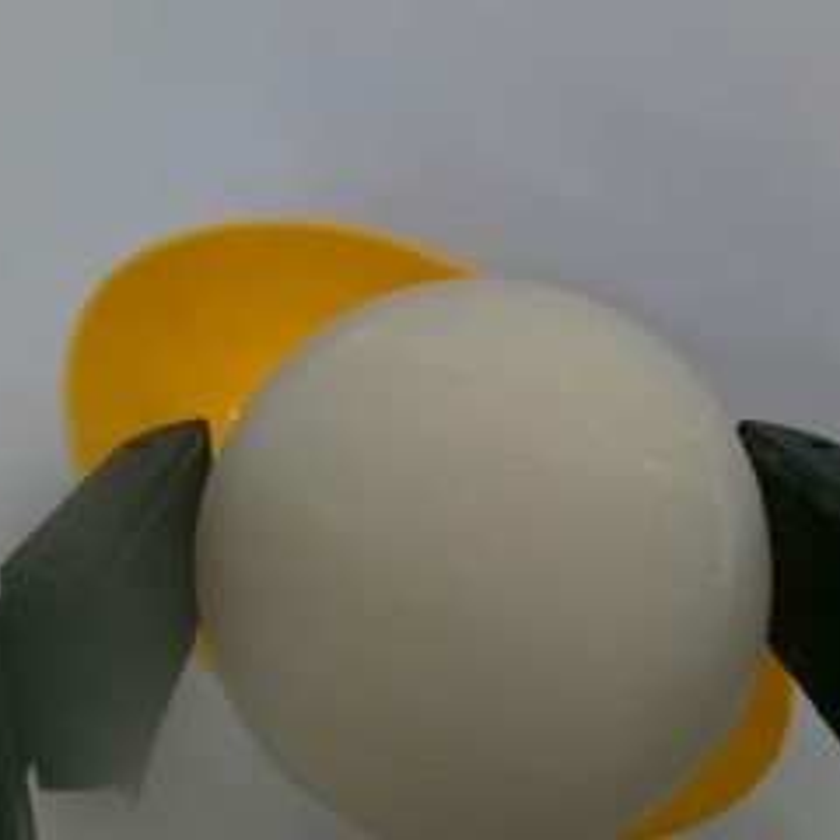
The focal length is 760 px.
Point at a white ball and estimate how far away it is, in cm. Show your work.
Position in the image: (484, 589)
Opposite edges: (197, 560), (764, 560)
Apparent size = 764 - 197 = 567 px
Real size ≈ 6.2 cm
Depth = focal length * real size / apparent size = 760 * 6.2 / 567 = 8.3 cm
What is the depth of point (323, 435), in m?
0.080
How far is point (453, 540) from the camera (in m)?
0.076
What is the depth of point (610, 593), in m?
0.075
